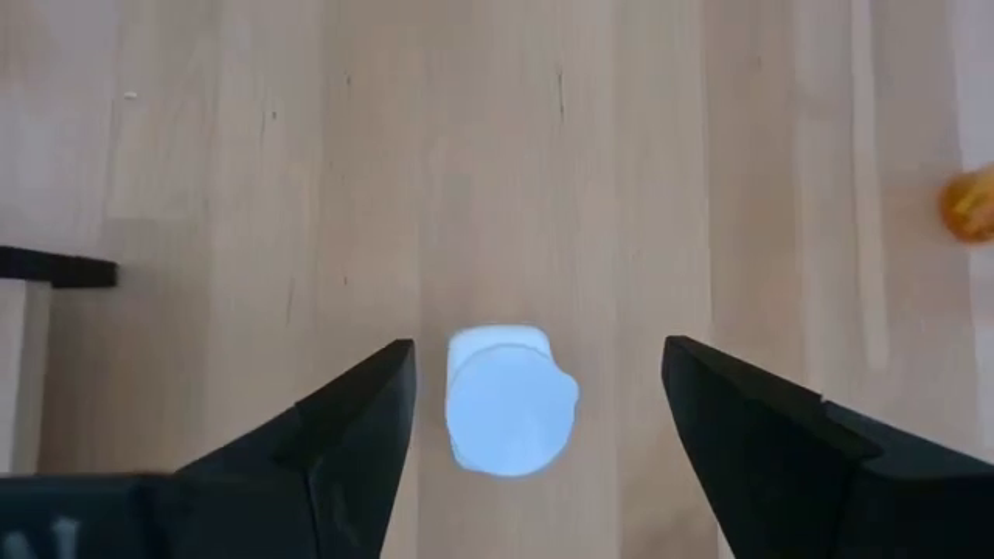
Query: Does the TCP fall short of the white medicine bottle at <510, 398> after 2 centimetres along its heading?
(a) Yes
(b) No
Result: a
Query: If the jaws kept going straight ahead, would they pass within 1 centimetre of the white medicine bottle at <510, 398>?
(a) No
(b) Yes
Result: a
